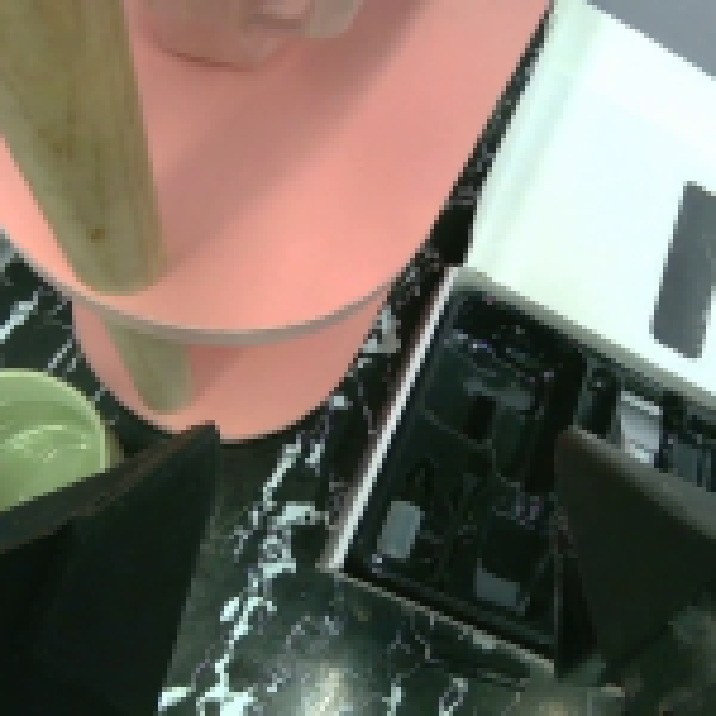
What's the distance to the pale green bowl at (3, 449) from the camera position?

0.322 meters

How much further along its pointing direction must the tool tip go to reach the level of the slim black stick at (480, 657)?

0.015 meters

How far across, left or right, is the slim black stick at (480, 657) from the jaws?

0.058 meters to the right

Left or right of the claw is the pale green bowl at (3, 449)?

left

